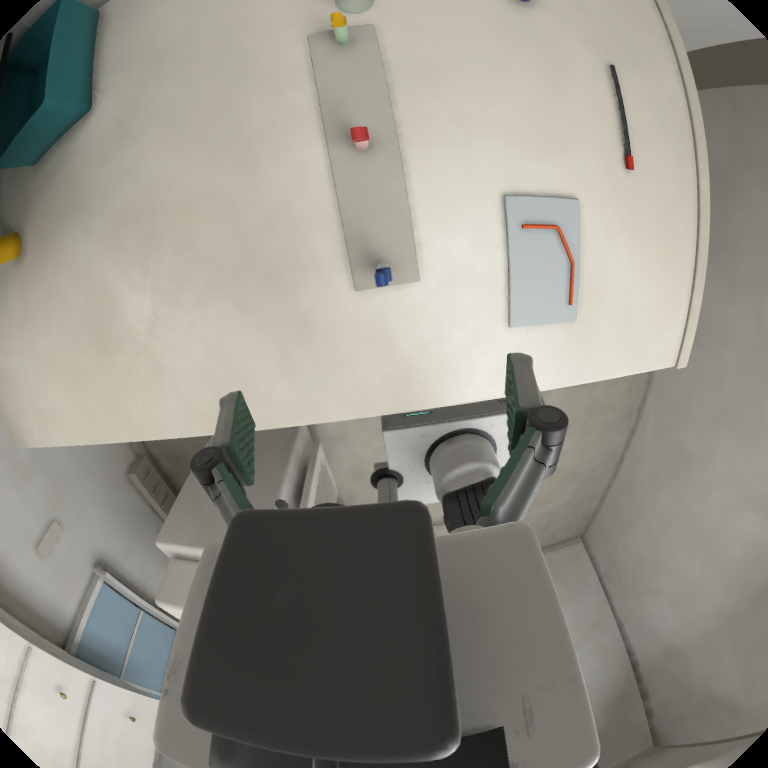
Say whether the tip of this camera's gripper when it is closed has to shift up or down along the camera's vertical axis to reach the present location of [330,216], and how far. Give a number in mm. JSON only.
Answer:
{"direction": "up", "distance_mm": 246}

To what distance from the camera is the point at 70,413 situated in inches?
22.33

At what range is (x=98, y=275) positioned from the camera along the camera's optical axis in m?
0.402

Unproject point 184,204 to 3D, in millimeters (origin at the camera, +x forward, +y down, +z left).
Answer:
(367, -287, 319)

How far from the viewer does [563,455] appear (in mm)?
1955

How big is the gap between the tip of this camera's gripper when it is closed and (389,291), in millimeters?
337

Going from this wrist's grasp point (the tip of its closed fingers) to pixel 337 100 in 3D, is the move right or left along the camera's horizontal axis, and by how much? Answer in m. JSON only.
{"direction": "left", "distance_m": 0.060}

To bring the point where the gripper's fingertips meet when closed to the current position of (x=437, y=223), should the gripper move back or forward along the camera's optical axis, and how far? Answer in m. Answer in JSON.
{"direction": "forward", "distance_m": 0.251}

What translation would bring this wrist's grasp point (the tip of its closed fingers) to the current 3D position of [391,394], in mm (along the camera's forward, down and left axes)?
(398, 15, -19)

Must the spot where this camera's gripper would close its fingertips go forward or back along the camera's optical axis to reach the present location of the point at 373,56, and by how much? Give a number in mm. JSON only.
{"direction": "forward", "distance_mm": 107}

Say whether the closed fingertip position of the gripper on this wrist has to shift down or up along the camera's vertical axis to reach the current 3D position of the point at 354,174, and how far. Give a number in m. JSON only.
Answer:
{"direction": "up", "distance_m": 0.297}

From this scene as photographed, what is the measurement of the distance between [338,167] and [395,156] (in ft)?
0.266

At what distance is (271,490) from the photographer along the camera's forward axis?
122.6cm

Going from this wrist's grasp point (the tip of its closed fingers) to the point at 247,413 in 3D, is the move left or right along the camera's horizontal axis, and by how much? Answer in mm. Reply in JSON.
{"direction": "left", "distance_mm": 68}

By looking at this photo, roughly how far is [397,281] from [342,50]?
0.385 m

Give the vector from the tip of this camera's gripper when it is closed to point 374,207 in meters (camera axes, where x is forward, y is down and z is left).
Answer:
(0.234, -0.254, 0.008)

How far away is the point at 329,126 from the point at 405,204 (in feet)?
0.536

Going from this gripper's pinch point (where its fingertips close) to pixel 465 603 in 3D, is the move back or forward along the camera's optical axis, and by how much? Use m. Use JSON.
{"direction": "back", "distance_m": 0.115}

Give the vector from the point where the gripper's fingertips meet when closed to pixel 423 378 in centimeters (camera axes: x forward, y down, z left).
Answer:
(38.3, -1.3, -7.5)

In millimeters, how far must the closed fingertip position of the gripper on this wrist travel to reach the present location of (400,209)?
346
